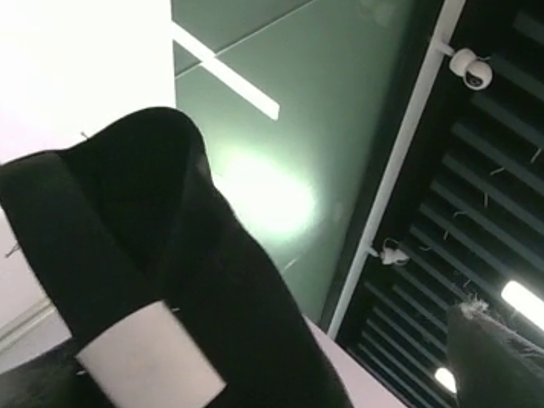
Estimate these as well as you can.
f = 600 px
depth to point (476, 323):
12.5 centimeters
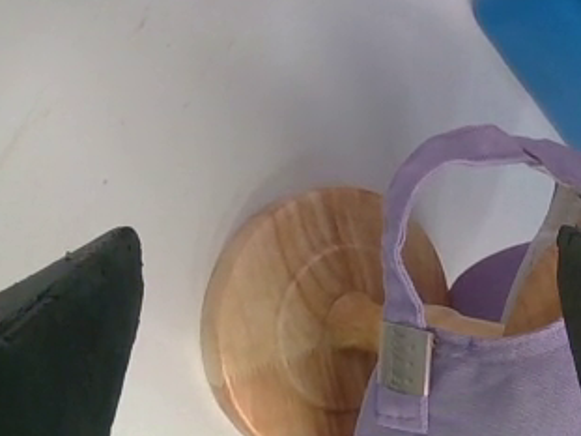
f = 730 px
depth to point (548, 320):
21.2 centimeters
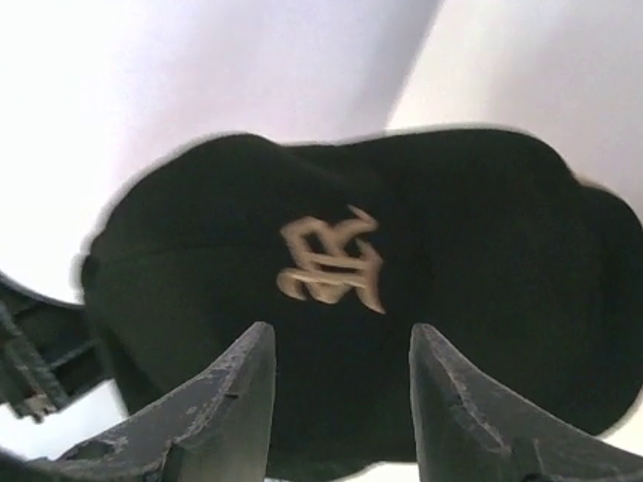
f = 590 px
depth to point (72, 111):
56.8 centimeters
